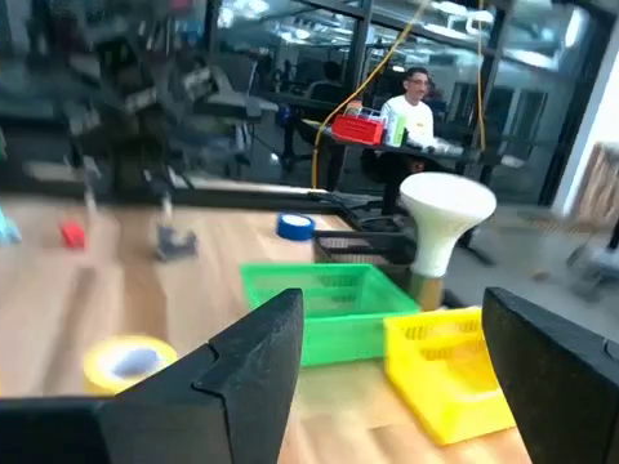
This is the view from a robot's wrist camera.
**What distance along the pointing axis separates the jaws from the yellow basket @ x=436, y=347 in centimetres? No need to be exact. Tell me briefly.**
25 cm forward.

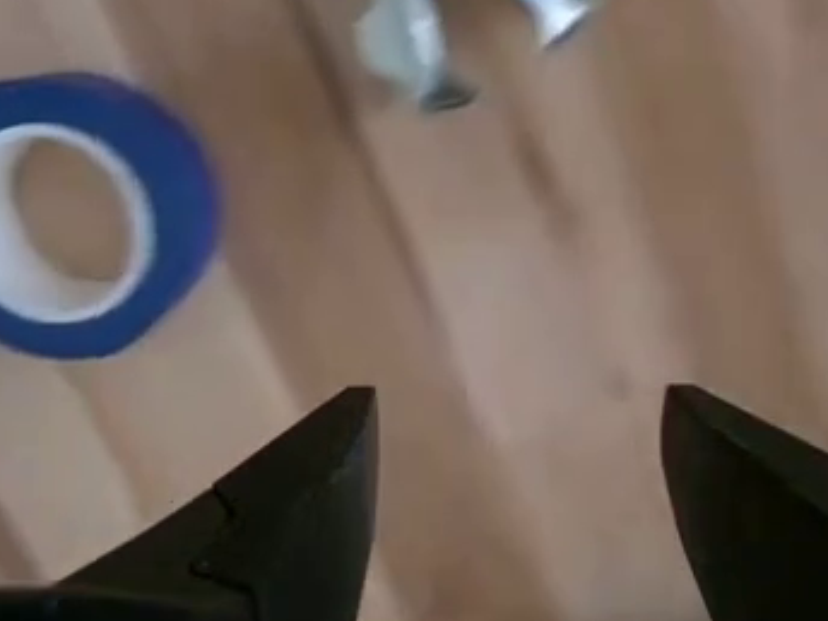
**What distance along the pointing axis separates the jaws from the blue tape roll @ x=66, y=318 in centimetres? No need to be exact. Tell me briefly.**
7 cm forward.

